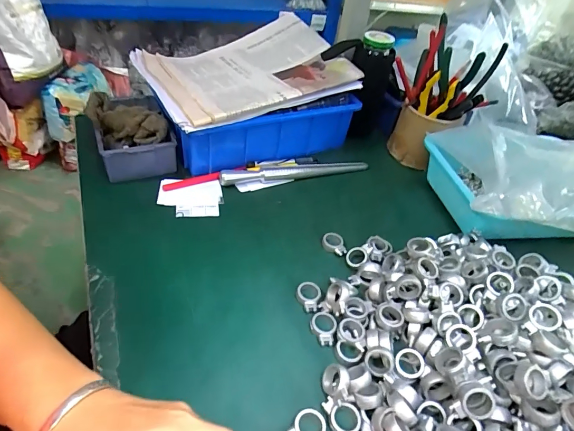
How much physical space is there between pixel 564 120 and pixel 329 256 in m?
0.592

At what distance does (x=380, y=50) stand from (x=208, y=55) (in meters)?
0.276

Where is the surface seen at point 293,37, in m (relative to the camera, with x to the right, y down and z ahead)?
(0.011, -0.295, 0.611)

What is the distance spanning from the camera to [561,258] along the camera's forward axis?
0.514 meters

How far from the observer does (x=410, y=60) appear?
677mm

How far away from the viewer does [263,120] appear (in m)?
0.507

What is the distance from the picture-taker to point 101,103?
516 mm

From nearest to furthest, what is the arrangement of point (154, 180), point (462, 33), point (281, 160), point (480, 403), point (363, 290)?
point (480, 403), point (363, 290), point (154, 180), point (281, 160), point (462, 33)

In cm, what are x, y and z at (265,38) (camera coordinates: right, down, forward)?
(-3.6, -29.6, 61.4)

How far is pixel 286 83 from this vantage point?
545mm

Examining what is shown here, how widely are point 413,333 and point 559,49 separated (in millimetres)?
730

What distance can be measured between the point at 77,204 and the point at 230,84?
128.5 cm

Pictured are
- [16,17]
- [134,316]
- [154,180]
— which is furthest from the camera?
[16,17]

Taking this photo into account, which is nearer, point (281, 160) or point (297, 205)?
point (297, 205)

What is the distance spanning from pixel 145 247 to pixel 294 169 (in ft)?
0.775

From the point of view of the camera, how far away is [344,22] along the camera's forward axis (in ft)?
1.948

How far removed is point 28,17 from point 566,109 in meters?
2.069

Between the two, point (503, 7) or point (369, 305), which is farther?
point (503, 7)

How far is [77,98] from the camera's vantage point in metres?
1.684

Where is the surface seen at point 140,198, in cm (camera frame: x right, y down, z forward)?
(-19.6, -2.3, 48.9)

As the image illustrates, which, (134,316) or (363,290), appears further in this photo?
(363,290)

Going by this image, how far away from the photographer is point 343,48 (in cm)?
56.6

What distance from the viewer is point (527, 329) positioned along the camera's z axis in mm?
336
